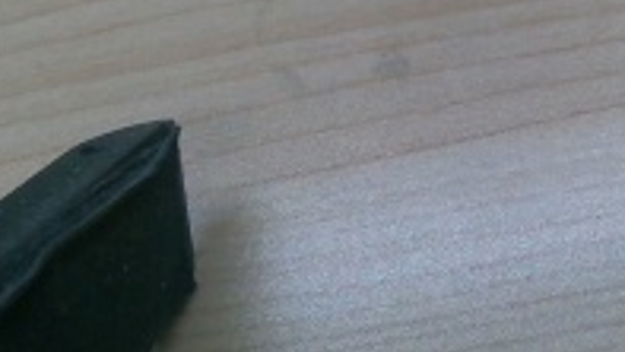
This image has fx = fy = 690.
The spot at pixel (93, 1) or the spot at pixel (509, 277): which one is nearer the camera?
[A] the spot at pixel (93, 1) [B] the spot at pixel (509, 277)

[B]

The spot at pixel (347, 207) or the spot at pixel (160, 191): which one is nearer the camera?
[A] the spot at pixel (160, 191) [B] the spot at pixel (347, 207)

[A]

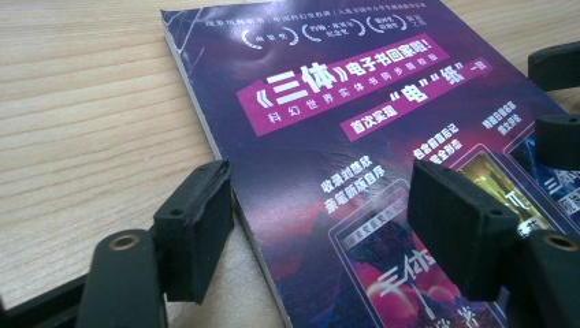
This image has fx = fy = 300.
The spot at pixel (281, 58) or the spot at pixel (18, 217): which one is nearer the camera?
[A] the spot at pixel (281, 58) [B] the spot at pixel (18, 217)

[B]

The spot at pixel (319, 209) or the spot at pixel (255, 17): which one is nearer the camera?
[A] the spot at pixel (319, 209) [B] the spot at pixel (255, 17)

[A]

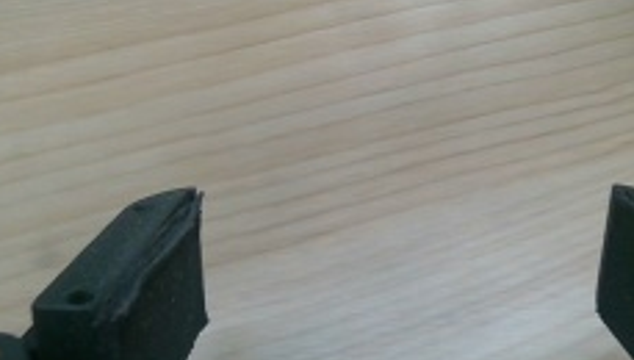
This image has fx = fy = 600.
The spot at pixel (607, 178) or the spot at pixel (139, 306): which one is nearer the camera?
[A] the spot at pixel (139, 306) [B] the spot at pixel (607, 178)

[A]

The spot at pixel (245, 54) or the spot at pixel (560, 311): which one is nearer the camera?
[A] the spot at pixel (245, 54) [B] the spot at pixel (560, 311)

[B]

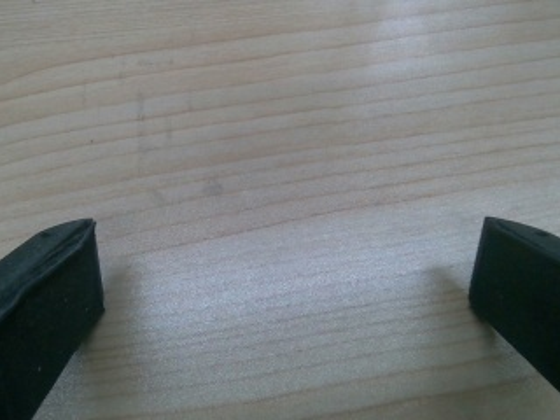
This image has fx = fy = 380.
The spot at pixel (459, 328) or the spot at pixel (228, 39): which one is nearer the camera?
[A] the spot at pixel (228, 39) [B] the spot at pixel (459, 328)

[B]

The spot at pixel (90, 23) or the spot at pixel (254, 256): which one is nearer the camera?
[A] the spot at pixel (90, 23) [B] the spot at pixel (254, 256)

[B]

